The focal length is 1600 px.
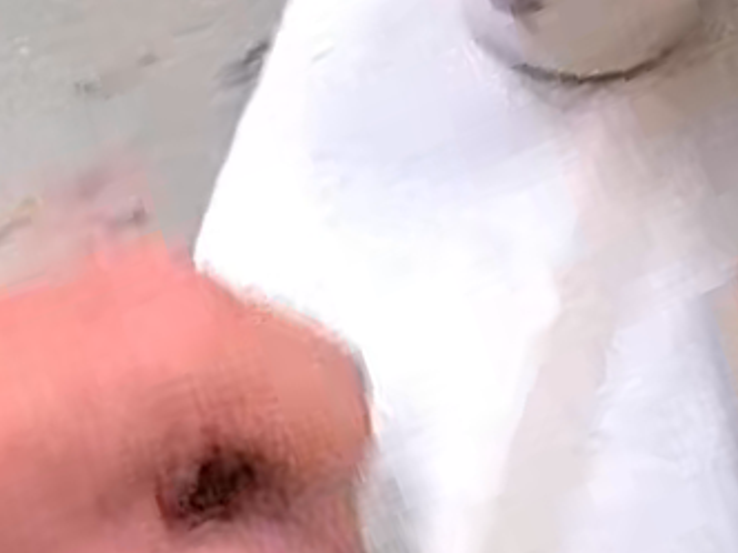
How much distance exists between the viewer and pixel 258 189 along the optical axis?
0.466 meters

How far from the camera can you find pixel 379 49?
1.565ft

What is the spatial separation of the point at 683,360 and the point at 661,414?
0.63 inches

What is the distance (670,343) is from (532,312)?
0.038 meters

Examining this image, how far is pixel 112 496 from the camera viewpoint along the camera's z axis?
34.2cm

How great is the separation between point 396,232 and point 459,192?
2.1 centimetres

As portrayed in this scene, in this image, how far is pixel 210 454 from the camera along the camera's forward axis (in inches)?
13.60

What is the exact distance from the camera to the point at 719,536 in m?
0.436

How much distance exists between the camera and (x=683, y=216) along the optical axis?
0.460 meters

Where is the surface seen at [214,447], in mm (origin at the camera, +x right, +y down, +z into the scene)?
(-33, 37, 345)

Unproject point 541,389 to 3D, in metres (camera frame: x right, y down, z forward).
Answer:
(0.047, 0.031, 0.457)

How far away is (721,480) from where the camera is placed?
44.0cm

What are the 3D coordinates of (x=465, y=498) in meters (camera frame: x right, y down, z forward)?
(0.026, 0.061, 0.450)

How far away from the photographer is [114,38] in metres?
1.510

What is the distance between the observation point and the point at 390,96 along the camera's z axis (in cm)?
47.4
